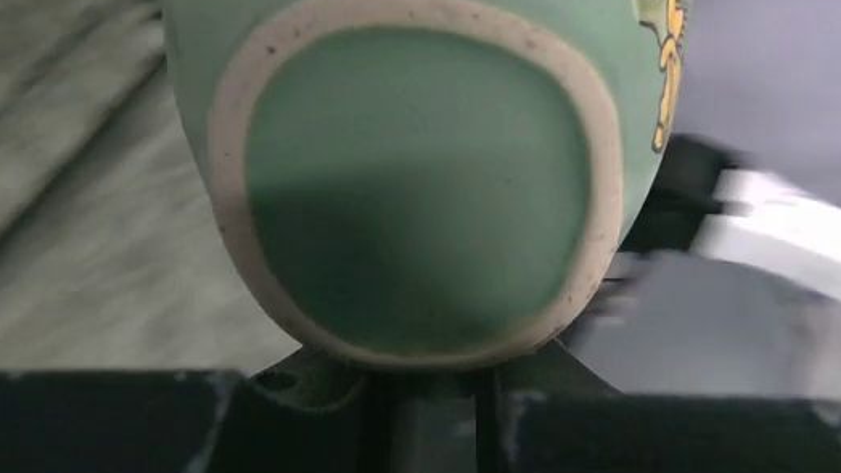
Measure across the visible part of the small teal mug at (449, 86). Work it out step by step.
Real span ≈ 6.3 cm
Edges: (174, 86), (677, 86)
Span in the image = 677 - 174 = 503 px
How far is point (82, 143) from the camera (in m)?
0.307
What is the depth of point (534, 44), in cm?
6.4
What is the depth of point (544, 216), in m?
0.072
